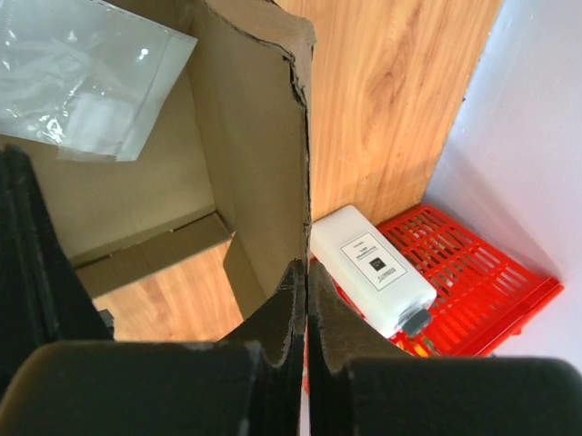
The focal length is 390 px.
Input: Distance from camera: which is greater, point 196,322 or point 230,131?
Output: point 196,322
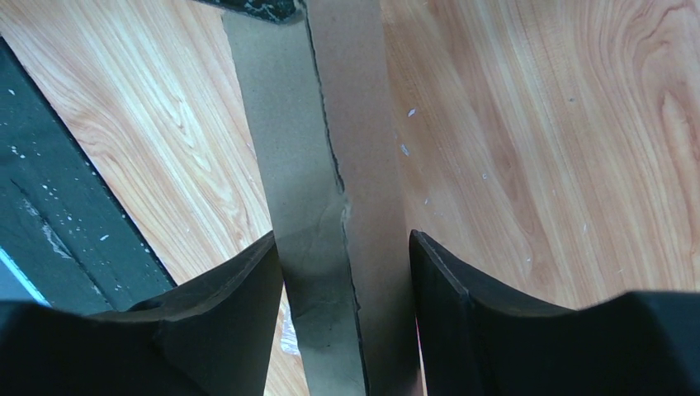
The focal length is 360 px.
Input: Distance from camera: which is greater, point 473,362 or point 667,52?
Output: point 667,52
